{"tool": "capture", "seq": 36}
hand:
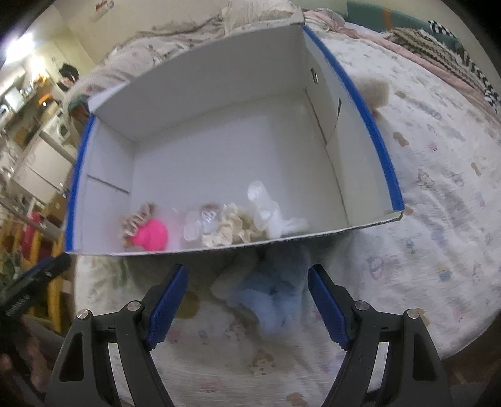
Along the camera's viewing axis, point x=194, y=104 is 0.255 m out.
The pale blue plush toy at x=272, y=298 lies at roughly 0.157 m from the camera.
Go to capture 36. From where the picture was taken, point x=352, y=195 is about 0.170 m away.
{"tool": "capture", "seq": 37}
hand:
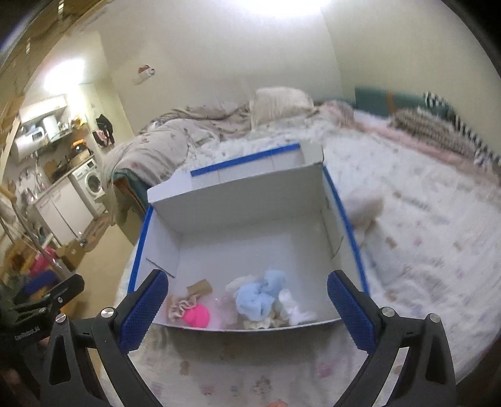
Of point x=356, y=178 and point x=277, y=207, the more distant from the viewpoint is point x=356, y=178.
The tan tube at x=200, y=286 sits 0.329 m from the camera.
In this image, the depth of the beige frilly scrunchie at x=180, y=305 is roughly 0.286 m.
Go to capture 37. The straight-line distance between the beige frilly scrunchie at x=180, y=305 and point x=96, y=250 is 2.013 m.
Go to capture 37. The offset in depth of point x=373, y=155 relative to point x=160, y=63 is -0.578 m.
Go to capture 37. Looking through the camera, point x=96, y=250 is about 1.577 m away.
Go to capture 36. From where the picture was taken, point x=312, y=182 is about 0.219 m away.
